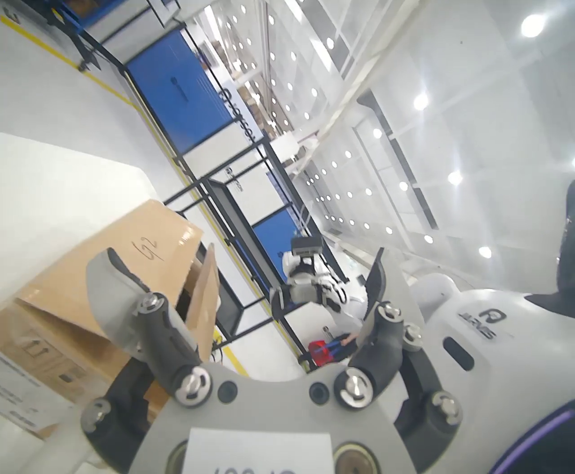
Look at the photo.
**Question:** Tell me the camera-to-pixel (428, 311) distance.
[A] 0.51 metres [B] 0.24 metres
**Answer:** A

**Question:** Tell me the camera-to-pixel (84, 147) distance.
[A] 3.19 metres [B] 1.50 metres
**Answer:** B

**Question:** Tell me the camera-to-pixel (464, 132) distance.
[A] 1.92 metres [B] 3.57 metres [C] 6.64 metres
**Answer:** B

